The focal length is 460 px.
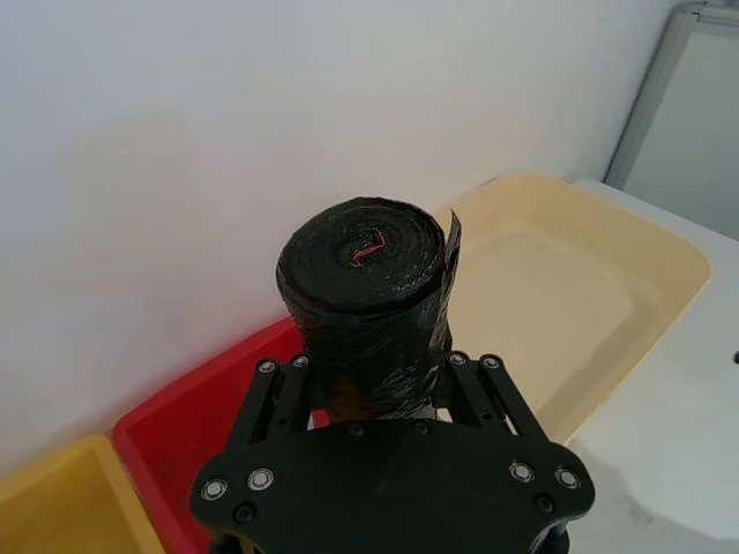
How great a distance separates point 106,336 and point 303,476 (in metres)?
0.27

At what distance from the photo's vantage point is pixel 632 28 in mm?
598

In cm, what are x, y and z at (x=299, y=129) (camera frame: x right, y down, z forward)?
(-5.2, -11.2, 33.5)

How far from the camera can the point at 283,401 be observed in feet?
0.45

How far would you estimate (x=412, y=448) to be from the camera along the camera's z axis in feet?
0.35

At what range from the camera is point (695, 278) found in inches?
18.57

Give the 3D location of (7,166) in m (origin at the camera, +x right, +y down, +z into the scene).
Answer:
(-0.184, -0.059, 0.229)

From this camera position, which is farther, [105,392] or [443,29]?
[443,29]

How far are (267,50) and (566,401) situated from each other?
0.38 meters

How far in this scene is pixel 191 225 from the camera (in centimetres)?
31.5

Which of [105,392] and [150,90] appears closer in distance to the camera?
[150,90]

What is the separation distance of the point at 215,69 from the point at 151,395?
255mm

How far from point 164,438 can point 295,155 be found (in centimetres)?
24.3

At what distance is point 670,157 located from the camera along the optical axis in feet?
2.35

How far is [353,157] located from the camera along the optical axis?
38.6 cm

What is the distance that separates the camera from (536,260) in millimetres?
567

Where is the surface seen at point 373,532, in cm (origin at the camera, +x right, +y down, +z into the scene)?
(0.1, 4.9, 8.8)

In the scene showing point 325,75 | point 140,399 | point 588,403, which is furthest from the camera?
point 588,403

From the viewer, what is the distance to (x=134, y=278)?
30.7cm

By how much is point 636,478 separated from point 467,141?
35.2cm

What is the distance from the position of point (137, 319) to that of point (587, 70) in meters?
0.59

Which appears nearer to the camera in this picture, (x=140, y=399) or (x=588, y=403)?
(x=140, y=399)

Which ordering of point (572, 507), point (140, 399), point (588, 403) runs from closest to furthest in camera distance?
point (572, 507), point (140, 399), point (588, 403)
